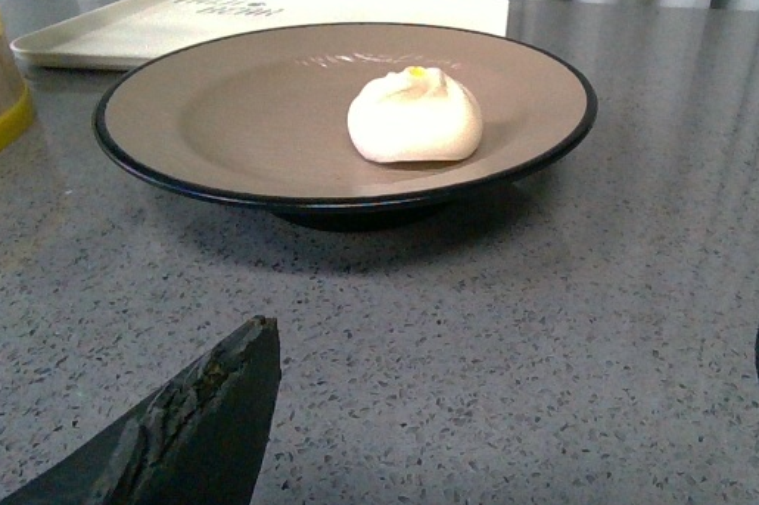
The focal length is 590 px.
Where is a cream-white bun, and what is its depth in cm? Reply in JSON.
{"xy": [416, 117], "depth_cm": 24.5}
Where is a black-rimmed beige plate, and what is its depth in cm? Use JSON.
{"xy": [208, 108], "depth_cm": 29.0}
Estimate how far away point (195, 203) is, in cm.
27.9
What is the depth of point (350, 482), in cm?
15.6
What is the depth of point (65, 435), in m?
0.17
